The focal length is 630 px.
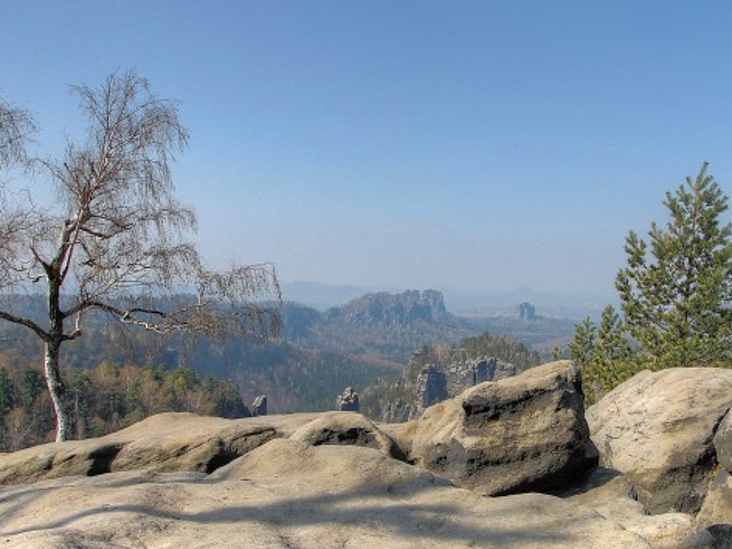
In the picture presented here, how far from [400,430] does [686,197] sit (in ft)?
44.2

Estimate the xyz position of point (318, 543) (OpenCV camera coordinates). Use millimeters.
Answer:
(-502, 3025, 7017)

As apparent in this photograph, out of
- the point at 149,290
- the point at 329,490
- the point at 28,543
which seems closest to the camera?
the point at 28,543

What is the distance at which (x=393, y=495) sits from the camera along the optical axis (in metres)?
8.79

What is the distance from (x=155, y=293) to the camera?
16.5 meters

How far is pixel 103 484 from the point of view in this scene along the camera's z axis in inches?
382

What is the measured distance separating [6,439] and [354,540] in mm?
79985

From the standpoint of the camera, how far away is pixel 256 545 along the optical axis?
6599 millimetres

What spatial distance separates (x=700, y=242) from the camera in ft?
66.9

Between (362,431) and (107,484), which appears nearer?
(107,484)

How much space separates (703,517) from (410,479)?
17.3ft

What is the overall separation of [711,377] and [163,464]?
1121cm

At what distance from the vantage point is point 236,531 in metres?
7.33

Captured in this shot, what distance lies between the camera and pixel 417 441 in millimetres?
13460

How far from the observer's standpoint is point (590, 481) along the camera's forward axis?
1182 centimetres

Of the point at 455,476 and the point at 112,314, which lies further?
the point at 112,314

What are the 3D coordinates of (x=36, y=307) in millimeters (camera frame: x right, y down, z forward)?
(-7859, 956, 17379)

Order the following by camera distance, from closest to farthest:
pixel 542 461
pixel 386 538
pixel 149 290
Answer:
1. pixel 386 538
2. pixel 542 461
3. pixel 149 290

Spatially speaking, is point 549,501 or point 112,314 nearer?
point 549,501

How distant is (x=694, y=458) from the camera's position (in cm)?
1124

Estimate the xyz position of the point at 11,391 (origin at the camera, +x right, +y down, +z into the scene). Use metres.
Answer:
(-41.81, 14.84, 85.15)

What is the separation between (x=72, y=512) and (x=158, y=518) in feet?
4.39

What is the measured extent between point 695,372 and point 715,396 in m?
1.15
